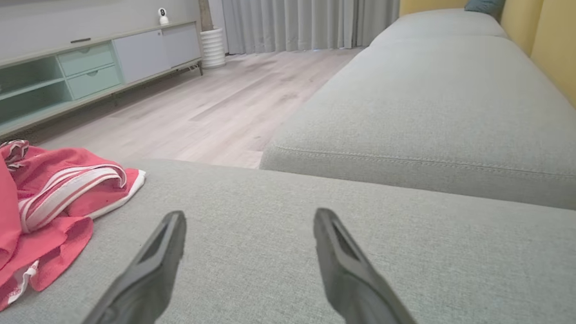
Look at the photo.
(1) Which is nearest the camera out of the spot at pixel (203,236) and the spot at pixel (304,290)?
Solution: The spot at pixel (304,290)
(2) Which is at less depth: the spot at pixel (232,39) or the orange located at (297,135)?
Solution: I can't see the orange here.
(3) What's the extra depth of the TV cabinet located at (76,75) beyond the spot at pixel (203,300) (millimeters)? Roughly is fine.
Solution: Approx. 1752 millimeters
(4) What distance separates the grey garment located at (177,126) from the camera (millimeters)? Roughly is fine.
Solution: I'd need a view that shows the grey garment, and this one doesn't.
